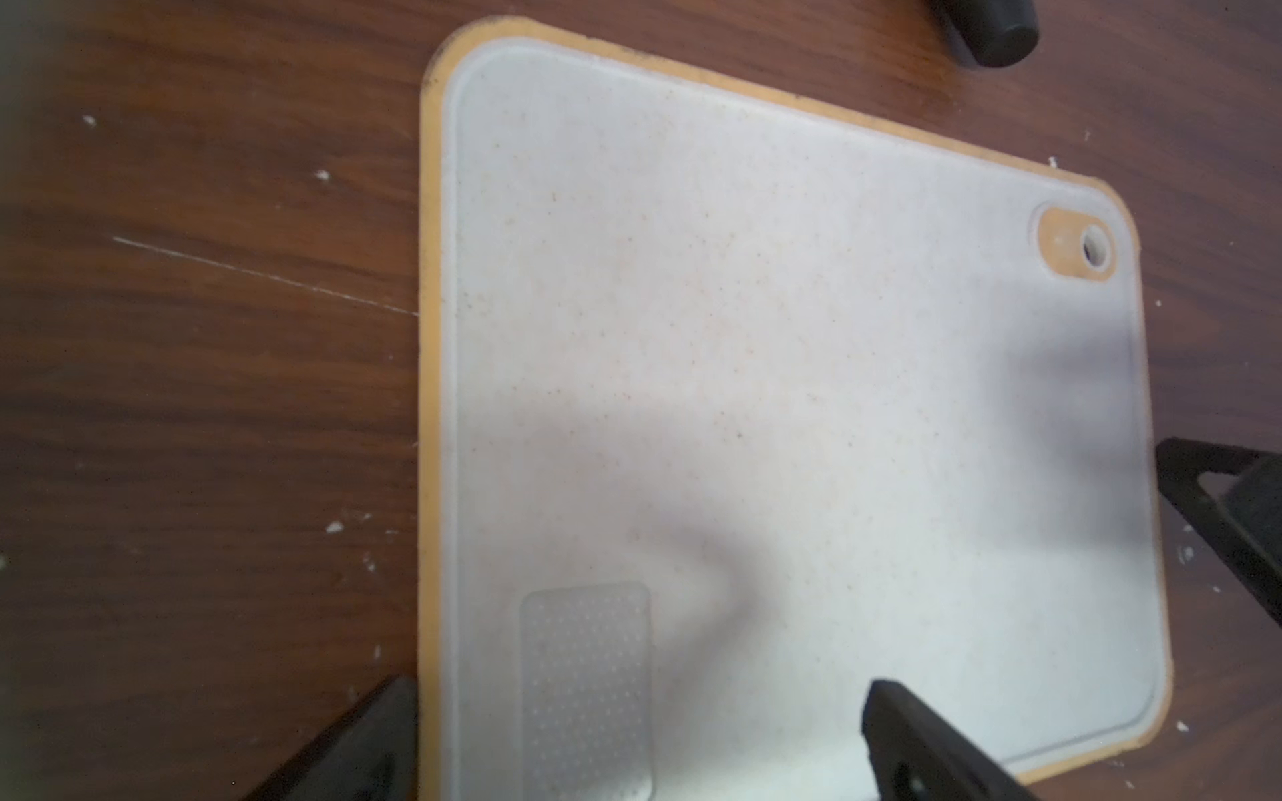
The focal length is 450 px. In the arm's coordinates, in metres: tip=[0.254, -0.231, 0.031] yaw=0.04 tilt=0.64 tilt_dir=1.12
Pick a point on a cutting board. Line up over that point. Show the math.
Cutting board: pixel (785, 468)
Where the gripper would land: (623, 652)
Error right in the image ≈ 0.047 m
Error up in the image ≈ 0.041 m
Image right, in the arm's axes = (cos(yaw), sin(yaw)) = (cos(0.04), sin(0.04)) = (0.999, 0.040)
Image up, in the arm's axes = (-sin(yaw), cos(yaw)) = (-0.040, 0.999)
Move = error right × image right + error up × image up = 0.047 × (0.999, 0.040) + 0.041 × (-0.040, 0.999) = (0.045, 0.043) m
New position = tip + move = (0.254, -0.231) + (0.045, 0.043) = (0.299, -0.188) m
Length of the move = √(0.045² + 0.043²) = 0.062 m
Already lined up (within 0.02 m)? 0.062 ≥ 0.02, so no
